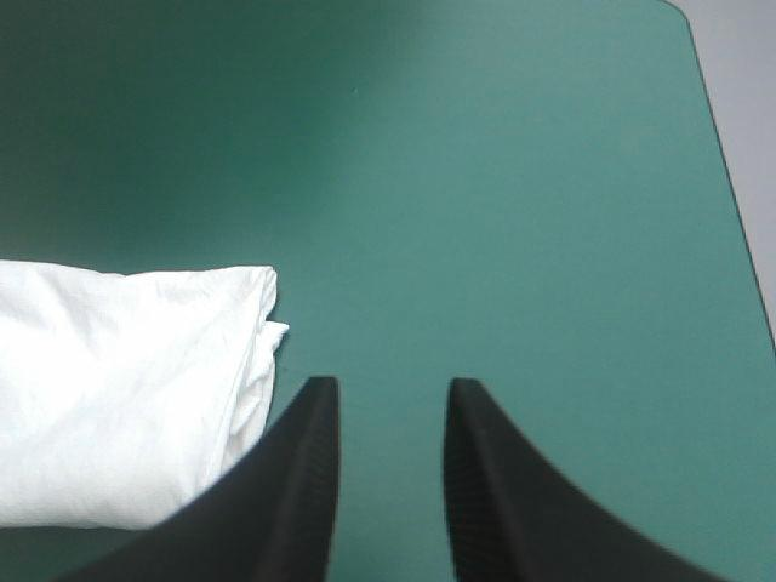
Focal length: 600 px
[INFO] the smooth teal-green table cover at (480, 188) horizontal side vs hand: Right.
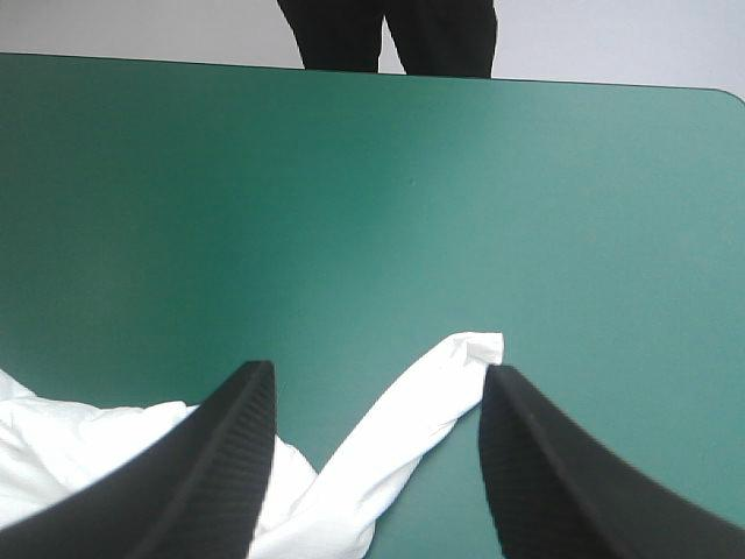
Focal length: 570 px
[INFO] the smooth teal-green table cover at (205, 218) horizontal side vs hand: Left.
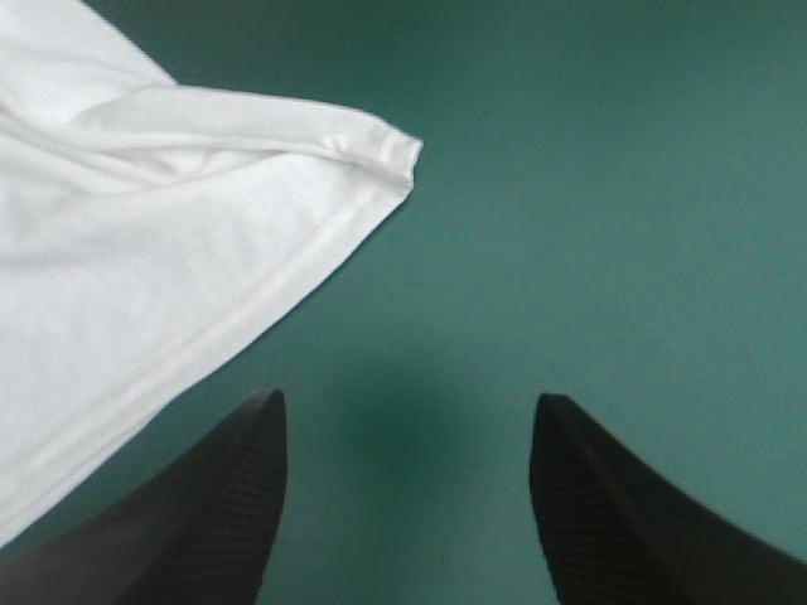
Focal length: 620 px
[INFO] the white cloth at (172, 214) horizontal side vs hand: Left.
